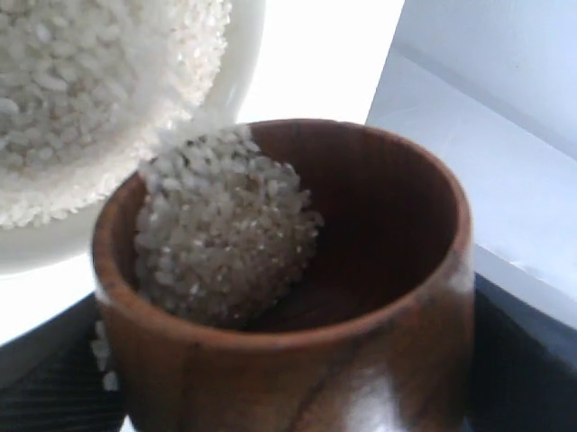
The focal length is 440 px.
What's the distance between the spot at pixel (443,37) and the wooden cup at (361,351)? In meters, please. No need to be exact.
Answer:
0.52 m
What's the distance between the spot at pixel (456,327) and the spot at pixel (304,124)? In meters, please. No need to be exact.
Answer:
0.06 m
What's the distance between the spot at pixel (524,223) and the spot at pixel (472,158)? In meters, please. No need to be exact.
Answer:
0.10 m
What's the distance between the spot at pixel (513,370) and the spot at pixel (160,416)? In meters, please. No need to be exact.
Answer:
0.06 m
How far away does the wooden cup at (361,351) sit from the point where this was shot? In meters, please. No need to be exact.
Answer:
0.06 m
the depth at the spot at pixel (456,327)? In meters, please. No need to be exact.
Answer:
0.08 m
